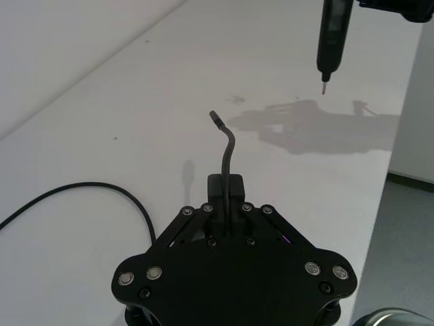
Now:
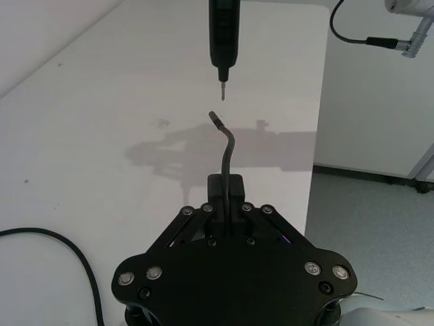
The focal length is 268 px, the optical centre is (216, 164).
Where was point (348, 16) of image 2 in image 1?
out of view
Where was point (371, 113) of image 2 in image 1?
out of view
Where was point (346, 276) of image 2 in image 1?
on the gripper
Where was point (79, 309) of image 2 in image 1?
hidden
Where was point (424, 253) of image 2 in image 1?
out of view
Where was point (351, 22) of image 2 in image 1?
out of view
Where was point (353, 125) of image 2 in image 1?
out of view
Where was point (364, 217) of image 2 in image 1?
out of view
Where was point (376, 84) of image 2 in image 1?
out of view
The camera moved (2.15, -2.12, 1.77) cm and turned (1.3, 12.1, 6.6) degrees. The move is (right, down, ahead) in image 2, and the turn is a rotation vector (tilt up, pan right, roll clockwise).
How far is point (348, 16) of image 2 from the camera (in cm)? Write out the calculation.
Same point in image 1: out of view, so can't triangulate
Depth ≈ 81.2 cm
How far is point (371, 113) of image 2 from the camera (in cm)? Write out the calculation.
Same point in image 1: out of view, so can't triangulate
Depth ≈ 102.5 cm
